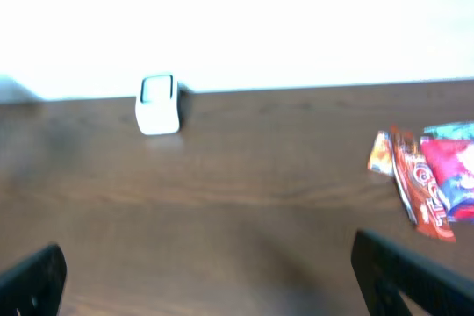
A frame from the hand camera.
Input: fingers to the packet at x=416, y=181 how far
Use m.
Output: 0.449
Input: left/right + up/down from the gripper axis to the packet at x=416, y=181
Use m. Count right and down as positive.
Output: [0.315, 0.133]
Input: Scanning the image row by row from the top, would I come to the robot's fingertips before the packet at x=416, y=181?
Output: no
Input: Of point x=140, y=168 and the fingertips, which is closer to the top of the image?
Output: point x=140, y=168
